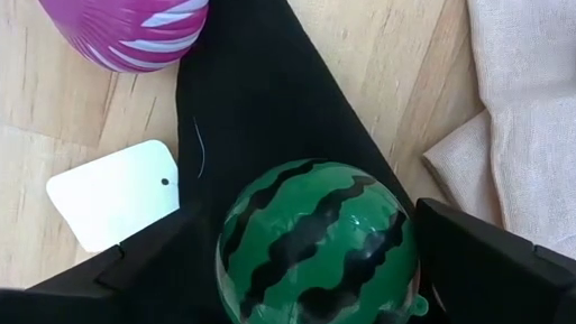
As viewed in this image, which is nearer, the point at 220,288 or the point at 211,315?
the point at 220,288

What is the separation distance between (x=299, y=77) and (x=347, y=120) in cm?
2.4

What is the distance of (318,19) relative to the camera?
13.5cm

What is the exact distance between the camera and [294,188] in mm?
96

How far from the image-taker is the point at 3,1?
0.13 metres

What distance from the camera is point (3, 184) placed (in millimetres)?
142

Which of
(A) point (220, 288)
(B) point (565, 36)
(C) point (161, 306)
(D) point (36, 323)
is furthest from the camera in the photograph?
(B) point (565, 36)

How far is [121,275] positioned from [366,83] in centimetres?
10.8

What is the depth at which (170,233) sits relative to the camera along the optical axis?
0.261 feet

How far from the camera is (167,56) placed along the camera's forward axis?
10.4cm

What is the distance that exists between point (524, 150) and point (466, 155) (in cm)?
2.2

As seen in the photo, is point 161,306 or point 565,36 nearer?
point 161,306

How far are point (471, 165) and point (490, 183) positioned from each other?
0.43 inches

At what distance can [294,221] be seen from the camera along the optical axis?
0.09 meters

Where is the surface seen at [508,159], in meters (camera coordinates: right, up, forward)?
(0.086, 0.001, 0.142)

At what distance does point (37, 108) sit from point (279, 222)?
11.0cm

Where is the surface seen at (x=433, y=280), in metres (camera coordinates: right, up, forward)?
(0.039, -0.032, 0.098)

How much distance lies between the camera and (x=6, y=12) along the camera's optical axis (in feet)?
0.43

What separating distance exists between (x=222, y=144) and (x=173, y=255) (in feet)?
0.22

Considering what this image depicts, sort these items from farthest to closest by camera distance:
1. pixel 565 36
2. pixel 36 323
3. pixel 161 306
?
pixel 565 36
pixel 161 306
pixel 36 323

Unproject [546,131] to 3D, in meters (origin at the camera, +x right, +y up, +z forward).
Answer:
(0.100, 0.012, 0.141)

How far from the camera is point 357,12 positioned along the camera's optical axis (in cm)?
13.5

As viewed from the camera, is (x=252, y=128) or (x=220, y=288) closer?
(x=220, y=288)
